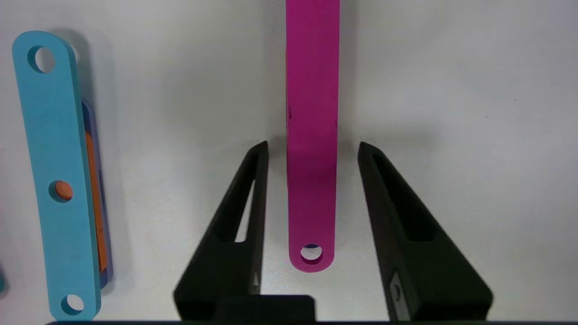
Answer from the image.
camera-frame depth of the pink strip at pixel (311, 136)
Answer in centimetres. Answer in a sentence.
Relative to the camera, the pink strip at pixel (311, 136) sits at a depth of 11.5 cm.

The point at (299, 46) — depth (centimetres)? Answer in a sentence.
The range from the camera to the point at (299, 46) is 10.7 cm.

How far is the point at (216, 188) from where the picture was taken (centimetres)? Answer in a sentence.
The z-distance from the camera to the point at (216, 188) is 12.5 cm.

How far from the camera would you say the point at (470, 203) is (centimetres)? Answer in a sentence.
The estimated depth of the point at (470, 203) from the camera is 12.9 cm.

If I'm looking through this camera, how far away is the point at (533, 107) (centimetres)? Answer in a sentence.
Along the camera's viewing axis, the point at (533, 107) is 12.1 cm out.

